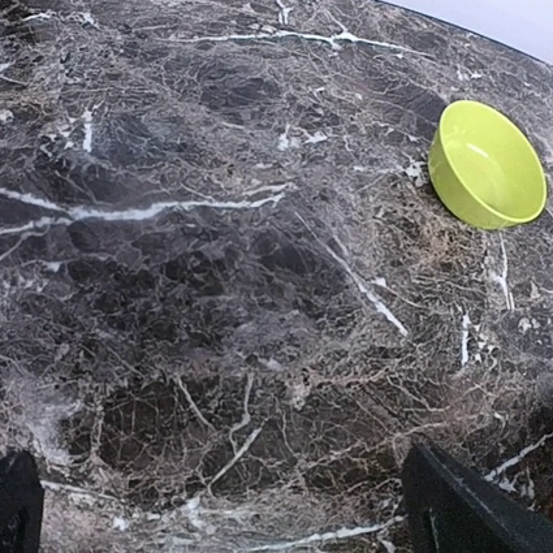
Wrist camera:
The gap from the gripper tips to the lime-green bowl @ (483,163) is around 0.37 metres.
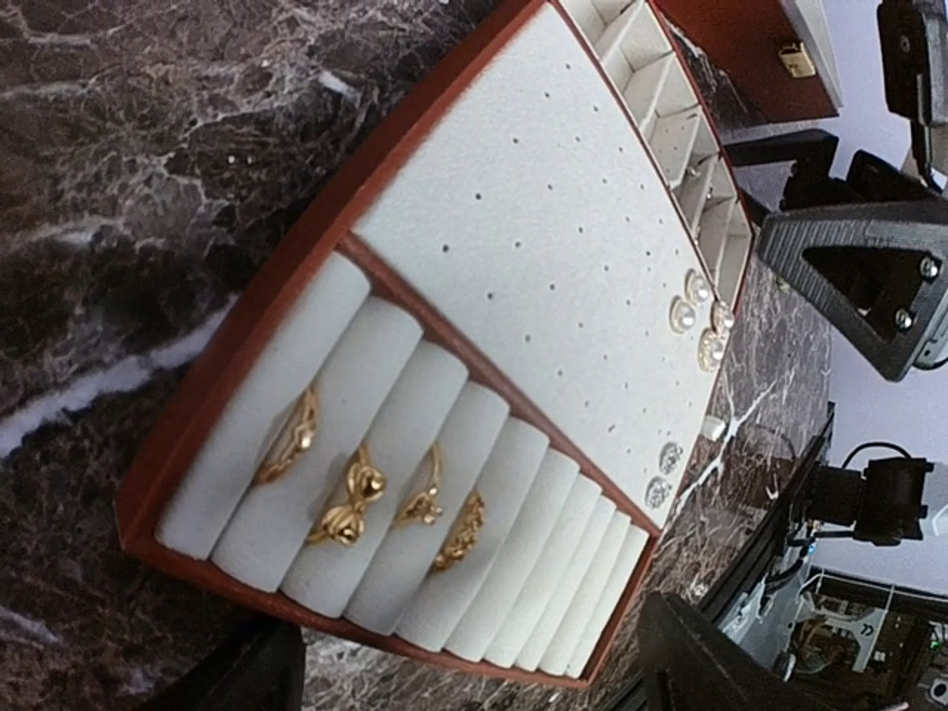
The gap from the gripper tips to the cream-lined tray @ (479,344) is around 0.06 metres.
